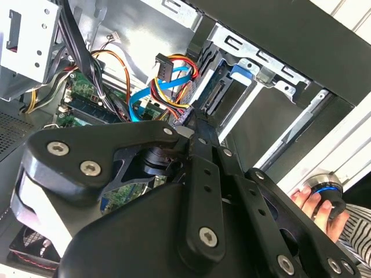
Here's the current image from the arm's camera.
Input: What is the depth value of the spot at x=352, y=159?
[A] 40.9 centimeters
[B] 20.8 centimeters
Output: [A] 40.9 centimeters
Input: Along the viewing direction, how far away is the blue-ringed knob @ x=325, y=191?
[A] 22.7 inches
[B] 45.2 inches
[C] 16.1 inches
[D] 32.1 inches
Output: [C] 16.1 inches
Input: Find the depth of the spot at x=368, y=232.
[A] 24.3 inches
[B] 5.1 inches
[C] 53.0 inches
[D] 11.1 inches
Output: [A] 24.3 inches
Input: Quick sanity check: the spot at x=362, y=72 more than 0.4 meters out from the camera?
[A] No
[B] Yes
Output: [A] No
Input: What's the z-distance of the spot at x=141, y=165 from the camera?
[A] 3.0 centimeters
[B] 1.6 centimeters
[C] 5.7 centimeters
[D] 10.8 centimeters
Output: [D] 10.8 centimeters
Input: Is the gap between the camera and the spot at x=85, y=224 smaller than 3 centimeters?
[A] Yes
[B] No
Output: [B] No
